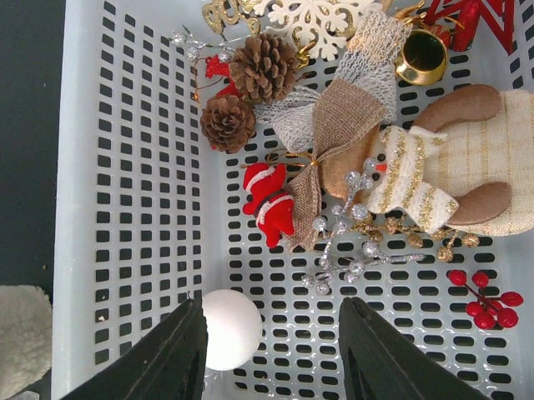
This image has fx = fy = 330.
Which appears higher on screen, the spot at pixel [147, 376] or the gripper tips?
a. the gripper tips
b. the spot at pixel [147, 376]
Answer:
a.
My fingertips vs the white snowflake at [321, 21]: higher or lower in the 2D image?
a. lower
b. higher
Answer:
a.
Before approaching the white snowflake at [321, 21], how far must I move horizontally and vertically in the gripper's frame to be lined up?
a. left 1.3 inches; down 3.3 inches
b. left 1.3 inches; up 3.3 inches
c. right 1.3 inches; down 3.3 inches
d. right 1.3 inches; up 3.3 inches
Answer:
d.
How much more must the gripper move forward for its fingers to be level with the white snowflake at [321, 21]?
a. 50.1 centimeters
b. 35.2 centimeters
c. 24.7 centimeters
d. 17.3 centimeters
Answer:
d.
